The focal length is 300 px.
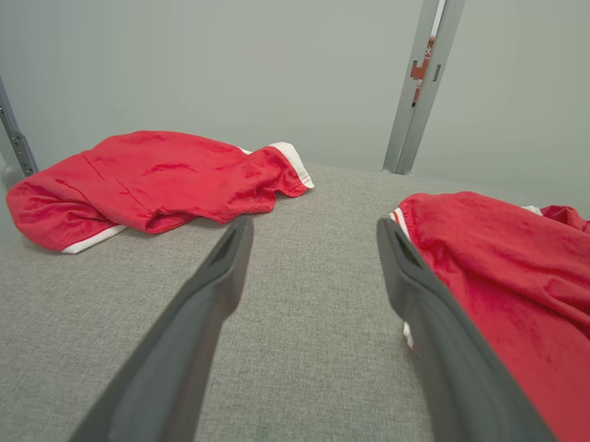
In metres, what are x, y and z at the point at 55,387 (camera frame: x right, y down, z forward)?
(-0.139, 0.097, 0.174)

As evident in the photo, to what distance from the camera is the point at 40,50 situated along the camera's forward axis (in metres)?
0.66

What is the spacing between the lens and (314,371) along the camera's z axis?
0.623ft

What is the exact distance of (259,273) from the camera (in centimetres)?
24.9

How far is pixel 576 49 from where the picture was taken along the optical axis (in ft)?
1.85

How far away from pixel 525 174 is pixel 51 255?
0.93 meters

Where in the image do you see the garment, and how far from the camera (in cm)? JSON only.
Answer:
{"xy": [557, 288], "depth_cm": 21.8}

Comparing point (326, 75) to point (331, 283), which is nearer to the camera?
point (331, 283)

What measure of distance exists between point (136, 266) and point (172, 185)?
0.10 m

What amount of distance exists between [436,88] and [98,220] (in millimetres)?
676

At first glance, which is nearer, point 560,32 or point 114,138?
point 114,138

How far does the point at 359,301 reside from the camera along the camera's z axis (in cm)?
23.3

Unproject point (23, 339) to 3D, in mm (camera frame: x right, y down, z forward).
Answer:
(-178, 78, 196)

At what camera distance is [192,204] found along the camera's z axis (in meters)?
0.29

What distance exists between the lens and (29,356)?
0.615 ft

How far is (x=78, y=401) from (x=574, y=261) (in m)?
0.35

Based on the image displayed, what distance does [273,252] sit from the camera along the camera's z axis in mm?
271

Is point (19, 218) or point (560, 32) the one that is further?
point (560, 32)
